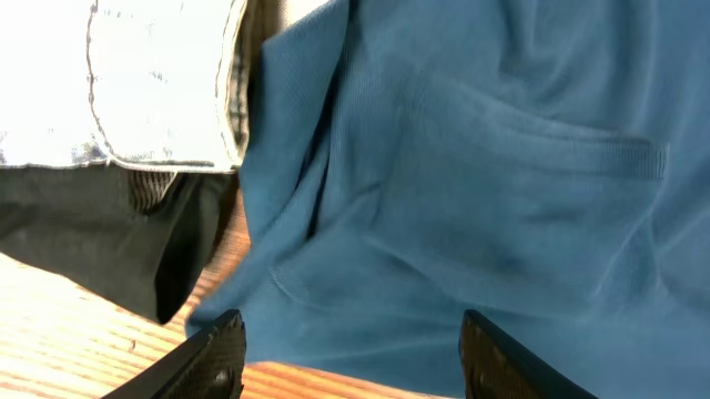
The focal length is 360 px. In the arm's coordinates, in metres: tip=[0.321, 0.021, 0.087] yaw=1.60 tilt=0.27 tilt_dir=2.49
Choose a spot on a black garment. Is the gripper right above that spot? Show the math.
Black garment: pixel (101, 244)
Where the gripper would land: (321, 217)
Error right in the picture ≈ -0.090 m
Error up in the picture ≈ 0.003 m
Picture right, in the arm's axes = (cos(yaw), sin(yaw)) = (cos(1.60), sin(1.60)) = (-0.029, 1.000)
Picture up, in the arm's axes = (-sin(yaw), cos(yaw)) = (-1.000, -0.029)
Move = error right × picture right + error up × picture up = -0.090 × (-0.029, 1.000) + 0.003 × (-1.000, -0.029) = (0.000, -0.090) m
Target = tip + move = (0.321, 0.021) + (0.000, -0.090) = (0.321, -0.069) m
Length of the move = √(0.000² + (-0.090)²) = 0.090 m
Lined up (within 0.02 m)? 0.090 ≥ 0.02, so no
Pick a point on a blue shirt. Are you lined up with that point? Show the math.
Blue shirt: pixel (477, 178)
Where the gripper would land: (321, 217)
Error right in the picture ≈ 0.087 m
Error up in the picture ≈ 0.019 m
Picture right, in the arm's axes = (cos(yaw), sin(yaw)) = (cos(1.60), sin(1.60)) = (-0.029, 1.000)
Picture up, in the arm's axes = (-sin(yaw), cos(yaw)) = (-1.000, -0.029)
Move = error right × picture right + error up × picture up = 0.087 × (-0.029, 1.000) + 0.019 × (-1.000, -0.029) = (-0.022, 0.086) m
Target = tip + move = (0.321, 0.021) + (-0.022, 0.086) = (0.299, 0.107) m
Length of the move = √((-0.022)² + 0.086²) = 0.089 m
Lined up (within 0.02 m)? 0.089 ≥ 0.02, so no
